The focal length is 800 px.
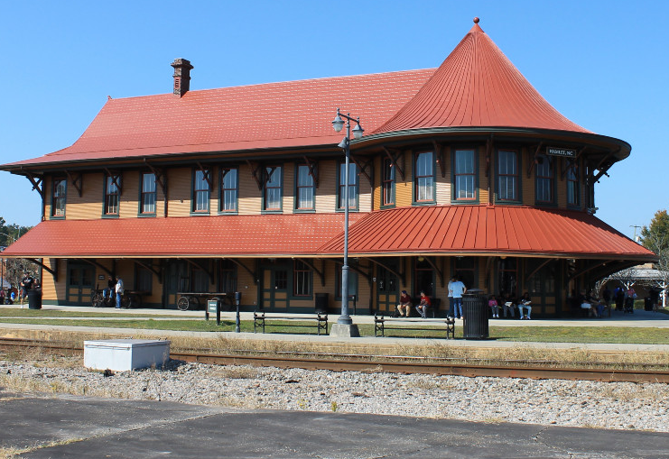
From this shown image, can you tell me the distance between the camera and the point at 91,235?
37833mm

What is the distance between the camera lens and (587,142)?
3011cm

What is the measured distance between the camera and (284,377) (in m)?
16.1

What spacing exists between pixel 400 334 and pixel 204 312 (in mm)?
12844

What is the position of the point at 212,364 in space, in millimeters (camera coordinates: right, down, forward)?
(-2692, 2987, 17895)

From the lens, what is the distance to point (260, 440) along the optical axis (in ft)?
32.0

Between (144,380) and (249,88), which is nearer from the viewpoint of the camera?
(144,380)

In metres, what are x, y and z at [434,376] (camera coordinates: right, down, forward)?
(2.00, 2.93, 16.06)

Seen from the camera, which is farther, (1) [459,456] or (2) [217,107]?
(2) [217,107]

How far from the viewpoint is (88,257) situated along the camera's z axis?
3612 centimetres

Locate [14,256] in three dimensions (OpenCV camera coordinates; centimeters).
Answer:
(-1511, 127, 3822)

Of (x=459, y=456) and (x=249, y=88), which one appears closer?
(x=459, y=456)

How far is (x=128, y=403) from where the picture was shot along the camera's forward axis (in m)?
12.5

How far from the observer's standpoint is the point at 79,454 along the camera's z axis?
878 cm

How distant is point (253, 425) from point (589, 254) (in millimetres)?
19520

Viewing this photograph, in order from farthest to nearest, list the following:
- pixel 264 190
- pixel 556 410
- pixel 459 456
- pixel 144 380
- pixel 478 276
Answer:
pixel 264 190 > pixel 478 276 > pixel 144 380 > pixel 556 410 > pixel 459 456

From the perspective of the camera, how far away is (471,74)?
33286 millimetres

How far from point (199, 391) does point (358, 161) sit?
19744mm

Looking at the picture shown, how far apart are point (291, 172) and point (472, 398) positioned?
2229 centimetres

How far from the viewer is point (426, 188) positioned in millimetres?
30407

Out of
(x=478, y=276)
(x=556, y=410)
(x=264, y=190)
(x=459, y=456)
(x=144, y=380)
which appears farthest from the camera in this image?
(x=264, y=190)

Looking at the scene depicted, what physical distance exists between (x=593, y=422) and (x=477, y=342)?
7766 mm

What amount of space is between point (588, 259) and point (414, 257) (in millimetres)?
6287
